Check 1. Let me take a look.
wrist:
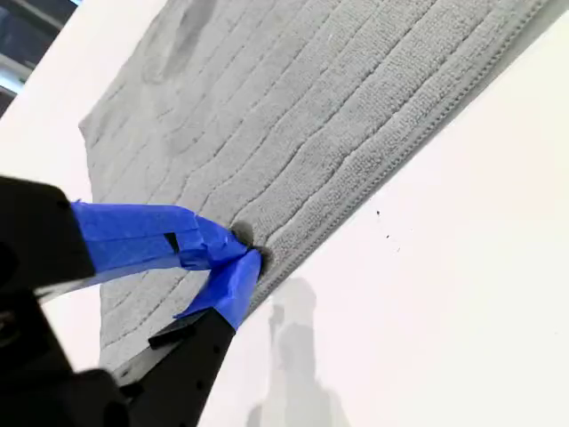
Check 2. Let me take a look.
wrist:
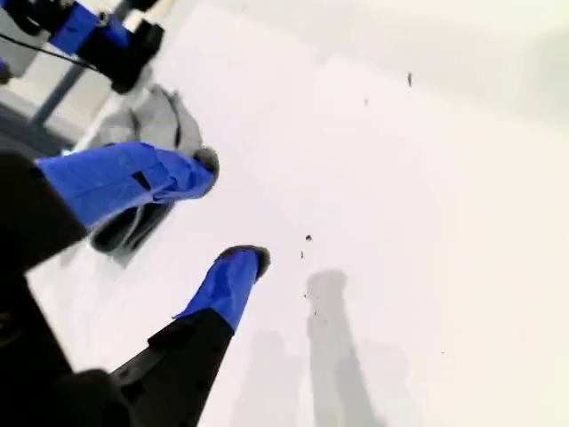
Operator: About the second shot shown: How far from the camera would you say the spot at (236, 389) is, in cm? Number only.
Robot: 18.4
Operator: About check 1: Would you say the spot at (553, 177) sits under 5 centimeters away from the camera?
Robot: no
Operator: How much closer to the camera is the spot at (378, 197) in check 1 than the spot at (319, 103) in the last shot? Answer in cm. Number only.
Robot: 7.7
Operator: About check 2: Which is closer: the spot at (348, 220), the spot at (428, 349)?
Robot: spot at (428, 349)
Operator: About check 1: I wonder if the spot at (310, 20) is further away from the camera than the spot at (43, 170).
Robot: no
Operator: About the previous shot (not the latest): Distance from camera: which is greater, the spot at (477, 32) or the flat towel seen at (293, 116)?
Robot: flat towel seen at (293, 116)
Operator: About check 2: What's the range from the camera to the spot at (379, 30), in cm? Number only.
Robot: 20.7
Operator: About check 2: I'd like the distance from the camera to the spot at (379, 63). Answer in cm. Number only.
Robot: 19.8
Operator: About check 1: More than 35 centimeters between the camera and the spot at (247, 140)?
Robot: no
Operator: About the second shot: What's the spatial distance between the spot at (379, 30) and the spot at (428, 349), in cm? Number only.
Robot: 15.7
